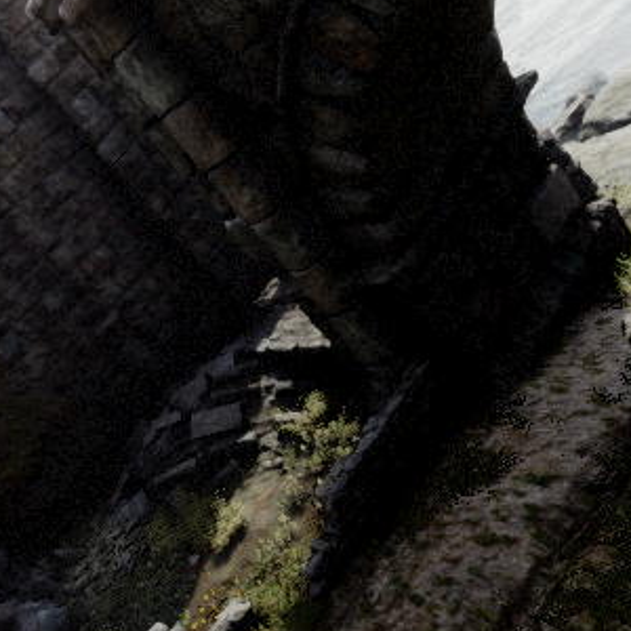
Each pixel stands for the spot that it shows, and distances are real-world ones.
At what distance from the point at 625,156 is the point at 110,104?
820 centimetres

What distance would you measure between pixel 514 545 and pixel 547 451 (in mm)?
1008

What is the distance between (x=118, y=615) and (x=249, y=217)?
458 centimetres

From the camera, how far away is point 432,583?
5.07m

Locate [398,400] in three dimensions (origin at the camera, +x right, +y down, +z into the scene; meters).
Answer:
(0.73, 0.80, 6.34)

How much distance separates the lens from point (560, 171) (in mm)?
7807

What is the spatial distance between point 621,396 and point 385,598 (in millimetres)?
2627

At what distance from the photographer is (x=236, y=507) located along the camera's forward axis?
7.67 metres

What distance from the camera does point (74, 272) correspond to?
10.1 m

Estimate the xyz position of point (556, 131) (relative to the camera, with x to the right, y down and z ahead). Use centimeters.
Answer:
(490, -380, 1478)

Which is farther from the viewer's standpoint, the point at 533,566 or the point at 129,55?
the point at 129,55

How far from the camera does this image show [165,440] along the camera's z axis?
942cm

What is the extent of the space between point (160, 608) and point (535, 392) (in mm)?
4388

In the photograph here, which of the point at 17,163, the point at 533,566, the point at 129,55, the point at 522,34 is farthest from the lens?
the point at 522,34

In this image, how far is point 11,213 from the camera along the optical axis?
377 inches

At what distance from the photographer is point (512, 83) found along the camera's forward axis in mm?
7304

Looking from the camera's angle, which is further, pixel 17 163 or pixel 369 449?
pixel 17 163

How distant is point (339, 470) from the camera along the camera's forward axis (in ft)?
19.5

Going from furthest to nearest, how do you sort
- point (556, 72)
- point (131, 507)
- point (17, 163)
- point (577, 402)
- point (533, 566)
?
1. point (556, 72)
2. point (17, 163)
3. point (131, 507)
4. point (577, 402)
5. point (533, 566)

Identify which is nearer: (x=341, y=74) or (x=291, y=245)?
(x=341, y=74)

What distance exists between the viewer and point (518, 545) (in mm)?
5030

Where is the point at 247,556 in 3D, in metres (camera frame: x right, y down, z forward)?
(-0.75, 2.55, 6.99)

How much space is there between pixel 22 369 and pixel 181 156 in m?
4.78
